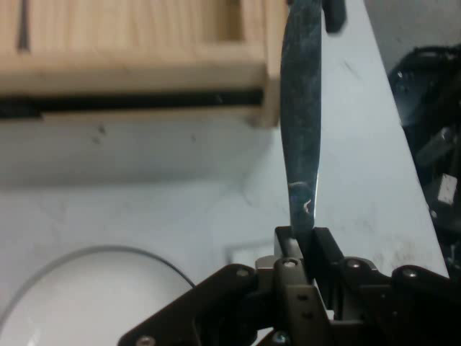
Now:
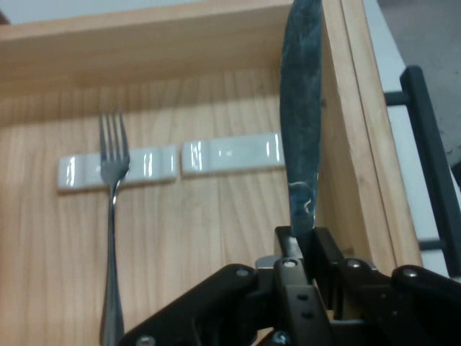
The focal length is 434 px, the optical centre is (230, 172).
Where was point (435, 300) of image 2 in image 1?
on the gripper
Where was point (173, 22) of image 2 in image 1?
out of view
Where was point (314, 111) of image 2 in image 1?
moved
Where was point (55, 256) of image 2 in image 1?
out of view
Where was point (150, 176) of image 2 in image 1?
out of view
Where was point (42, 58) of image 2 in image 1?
out of view
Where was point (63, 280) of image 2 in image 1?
out of view
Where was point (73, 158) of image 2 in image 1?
out of view
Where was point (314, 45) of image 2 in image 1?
moved
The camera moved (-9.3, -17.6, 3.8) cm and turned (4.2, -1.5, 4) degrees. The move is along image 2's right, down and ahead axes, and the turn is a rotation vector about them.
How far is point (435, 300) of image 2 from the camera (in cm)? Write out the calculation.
Same point in image 1: it moves with the camera, so can't triangulate
Estimated depth ≈ 12.2 cm
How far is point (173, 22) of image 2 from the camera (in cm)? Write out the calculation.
Same point in image 1: out of view, so can't triangulate
Estimated depth ≈ 37.8 cm
